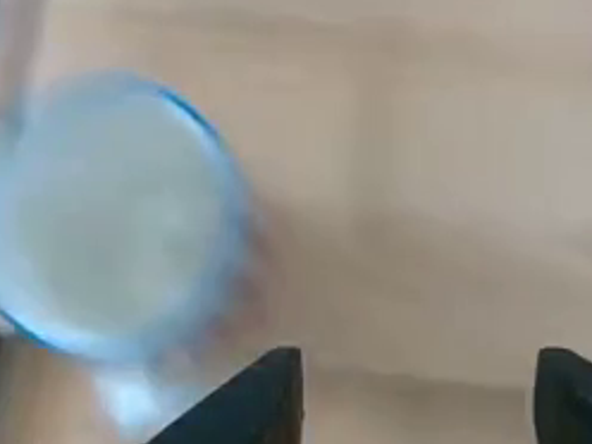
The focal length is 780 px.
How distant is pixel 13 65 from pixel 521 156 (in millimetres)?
238

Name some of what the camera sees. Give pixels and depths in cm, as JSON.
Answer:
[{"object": "mug", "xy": [108, 244], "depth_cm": 23.7}]

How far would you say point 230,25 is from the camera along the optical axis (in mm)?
359

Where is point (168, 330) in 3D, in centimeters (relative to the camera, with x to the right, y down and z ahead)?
(-3.7, 3.2, 22.9)

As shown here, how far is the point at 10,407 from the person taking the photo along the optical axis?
387mm

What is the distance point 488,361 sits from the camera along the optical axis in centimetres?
30.7

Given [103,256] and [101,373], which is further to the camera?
[101,373]

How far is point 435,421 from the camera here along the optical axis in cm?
35.1

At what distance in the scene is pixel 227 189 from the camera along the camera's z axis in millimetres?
233

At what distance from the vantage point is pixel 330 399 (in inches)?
14.22

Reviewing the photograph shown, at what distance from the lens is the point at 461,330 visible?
1.024 ft

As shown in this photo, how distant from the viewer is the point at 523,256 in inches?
12.35

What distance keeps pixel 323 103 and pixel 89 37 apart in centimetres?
11.5

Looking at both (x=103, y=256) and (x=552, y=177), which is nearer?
(x=103, y=256)

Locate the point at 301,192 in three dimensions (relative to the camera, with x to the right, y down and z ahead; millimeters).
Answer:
(3, -13, 336)

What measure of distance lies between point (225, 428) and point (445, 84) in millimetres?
278

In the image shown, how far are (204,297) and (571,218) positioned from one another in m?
0.17
